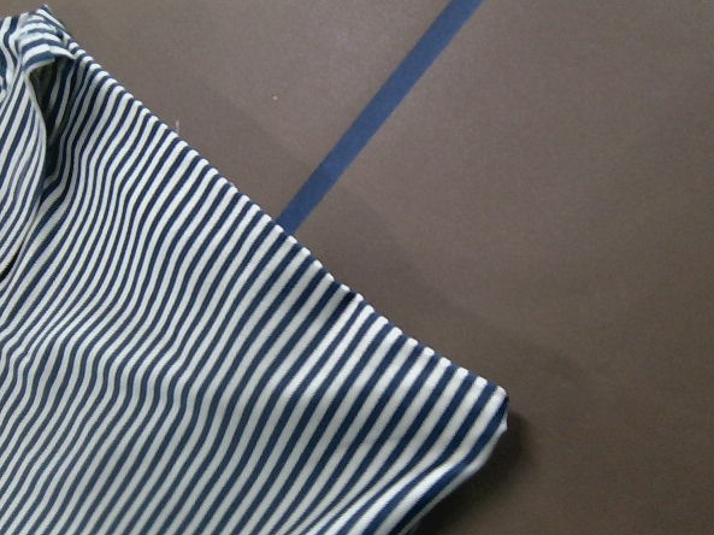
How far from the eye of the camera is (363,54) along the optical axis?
8.49 inches

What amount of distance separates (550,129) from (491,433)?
0.101 meters

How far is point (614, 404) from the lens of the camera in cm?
16.9

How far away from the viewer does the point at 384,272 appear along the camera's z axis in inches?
7.93

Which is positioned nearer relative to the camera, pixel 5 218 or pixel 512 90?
pixel 512 90

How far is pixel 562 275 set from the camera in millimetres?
179

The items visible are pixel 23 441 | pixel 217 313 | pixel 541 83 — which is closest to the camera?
pixel 541 83

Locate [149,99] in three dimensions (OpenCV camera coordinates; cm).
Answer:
(-9.3, -7.6, 25.3)

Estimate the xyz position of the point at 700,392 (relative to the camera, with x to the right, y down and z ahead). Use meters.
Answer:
(0.101, 0.037, 0.161)

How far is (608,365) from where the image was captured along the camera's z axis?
171mm

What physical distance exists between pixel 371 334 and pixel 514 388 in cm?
5.0

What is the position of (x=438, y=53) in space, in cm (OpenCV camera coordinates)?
(3.0, -7.9, 20.4)

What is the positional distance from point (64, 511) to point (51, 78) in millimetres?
185

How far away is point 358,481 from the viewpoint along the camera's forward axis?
0.187 m

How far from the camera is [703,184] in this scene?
16.8 cm

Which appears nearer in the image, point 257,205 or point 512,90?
point 512,90

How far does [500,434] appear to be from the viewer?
0.170 metres

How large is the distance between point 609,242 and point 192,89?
0.595 ft

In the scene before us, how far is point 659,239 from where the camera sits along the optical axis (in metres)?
0.170

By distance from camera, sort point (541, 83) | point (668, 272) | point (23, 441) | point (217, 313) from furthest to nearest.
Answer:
point (23, 441)
point (217, 313)
point (541, 83)
point (668, 272)

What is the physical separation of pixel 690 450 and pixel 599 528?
36mm

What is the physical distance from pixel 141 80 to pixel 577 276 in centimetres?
20.7
